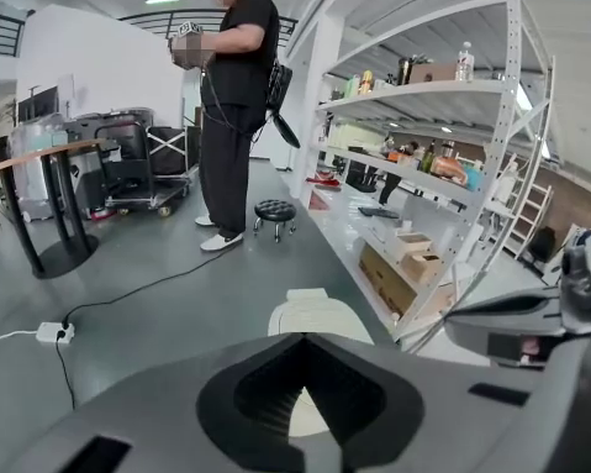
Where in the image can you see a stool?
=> (273, 213)
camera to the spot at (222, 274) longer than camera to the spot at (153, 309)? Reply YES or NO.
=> YES
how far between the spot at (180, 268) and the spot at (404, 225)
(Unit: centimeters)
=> 126.5 centimetres
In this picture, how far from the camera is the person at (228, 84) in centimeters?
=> 74.1 centimetres
